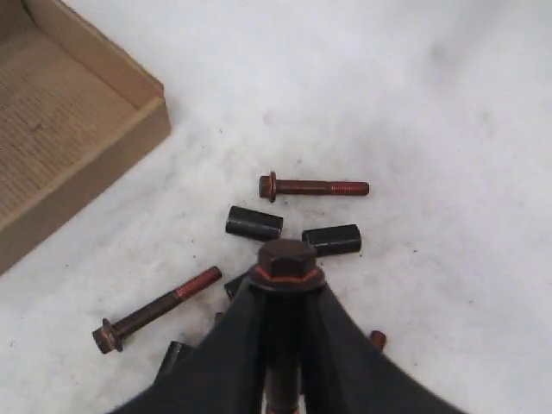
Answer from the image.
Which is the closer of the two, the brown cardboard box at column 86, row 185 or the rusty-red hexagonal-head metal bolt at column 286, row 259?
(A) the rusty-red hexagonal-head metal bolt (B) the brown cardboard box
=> A
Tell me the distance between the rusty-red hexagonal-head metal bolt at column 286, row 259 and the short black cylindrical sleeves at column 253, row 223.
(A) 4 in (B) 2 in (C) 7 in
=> C
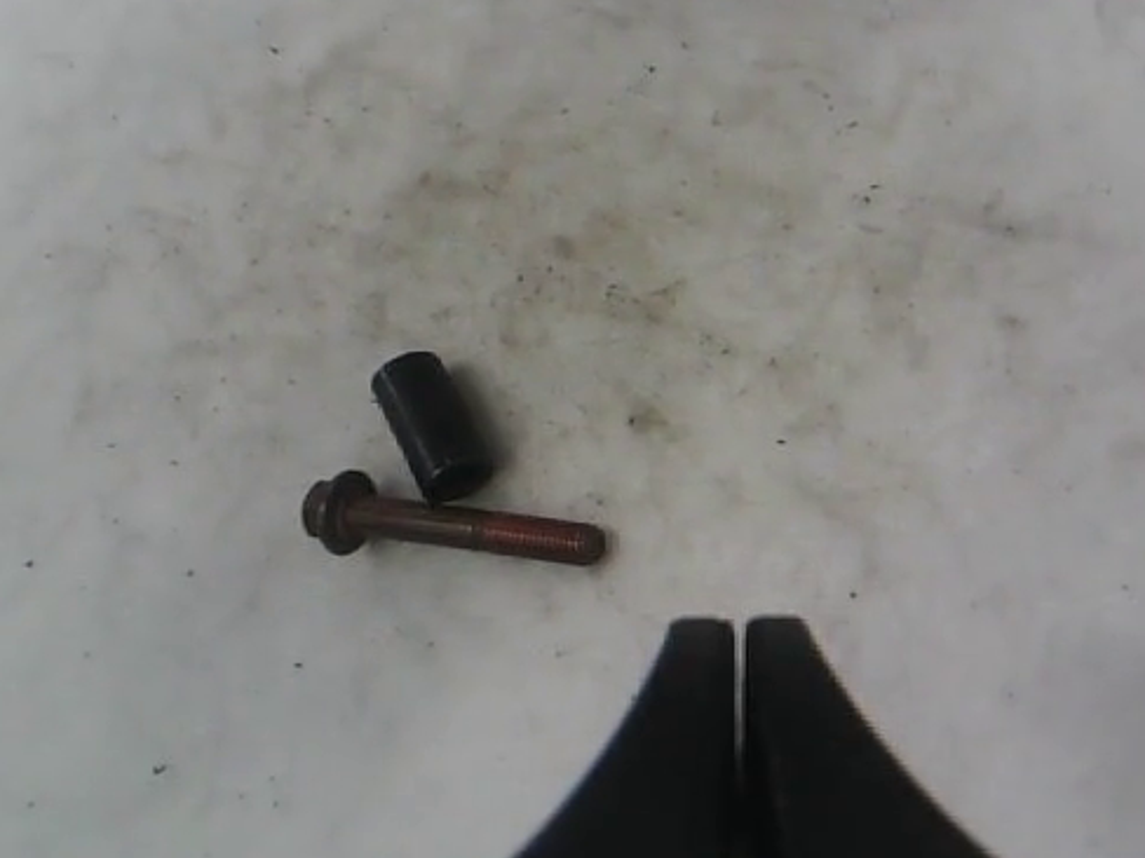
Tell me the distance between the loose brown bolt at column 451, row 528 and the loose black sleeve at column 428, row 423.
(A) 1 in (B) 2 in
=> A
